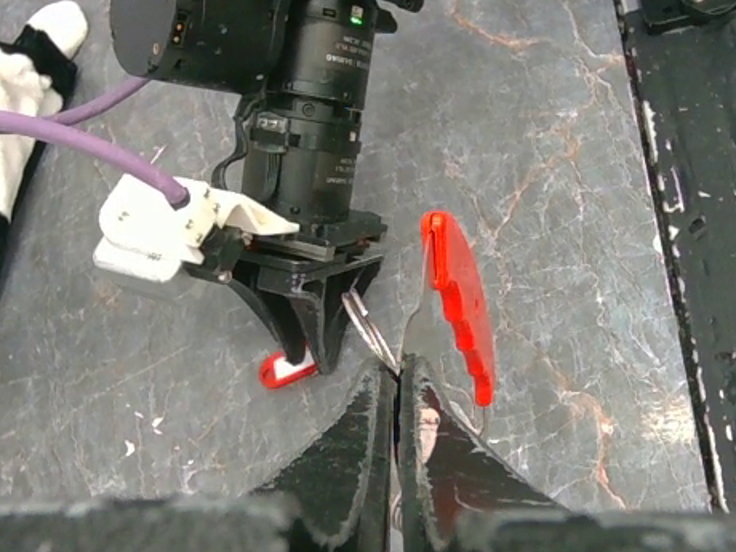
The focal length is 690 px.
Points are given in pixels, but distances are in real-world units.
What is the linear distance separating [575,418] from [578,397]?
0.011 m

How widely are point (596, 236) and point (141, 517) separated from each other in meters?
0.393

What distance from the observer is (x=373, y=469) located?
89 millimetres

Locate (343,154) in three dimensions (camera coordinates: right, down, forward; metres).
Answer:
(-0.012, -0.060, 0.344)

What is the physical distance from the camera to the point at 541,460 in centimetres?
35.6

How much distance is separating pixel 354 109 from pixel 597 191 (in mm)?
162

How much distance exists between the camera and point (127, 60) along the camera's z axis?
0.964 ft

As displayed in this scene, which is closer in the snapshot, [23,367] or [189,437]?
[189,437]

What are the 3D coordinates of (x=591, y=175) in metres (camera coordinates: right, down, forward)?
(0.137, -0.062, 0.417)

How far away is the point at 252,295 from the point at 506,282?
148mm

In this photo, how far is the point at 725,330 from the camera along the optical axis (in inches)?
13.62

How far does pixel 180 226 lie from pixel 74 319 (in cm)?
31.5

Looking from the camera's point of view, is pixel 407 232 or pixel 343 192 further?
pixel 407 232

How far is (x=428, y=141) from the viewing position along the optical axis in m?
0.479

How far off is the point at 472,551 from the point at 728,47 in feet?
1.518

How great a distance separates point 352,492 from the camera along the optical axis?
0.080m

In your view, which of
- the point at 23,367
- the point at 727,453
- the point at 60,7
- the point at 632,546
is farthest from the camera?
the point at 60,7

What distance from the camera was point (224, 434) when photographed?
0.440 m

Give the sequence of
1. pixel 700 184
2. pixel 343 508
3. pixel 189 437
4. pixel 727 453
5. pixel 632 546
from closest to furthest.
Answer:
pixel 632 546 < pixel 343 508 < pixel 727 453 < pixel 700 184 < pixel 189 437

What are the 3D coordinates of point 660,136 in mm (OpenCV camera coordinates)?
(177, -84, 409)

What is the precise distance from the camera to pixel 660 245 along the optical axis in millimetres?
380

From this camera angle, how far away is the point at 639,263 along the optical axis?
1.246 feet

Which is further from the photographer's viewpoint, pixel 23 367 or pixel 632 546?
pixel 23 367
